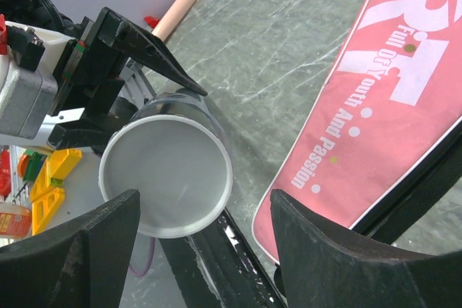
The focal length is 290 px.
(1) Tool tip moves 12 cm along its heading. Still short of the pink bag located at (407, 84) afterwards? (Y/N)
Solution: Y
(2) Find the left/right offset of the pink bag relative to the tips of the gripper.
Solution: 21.2 cm right
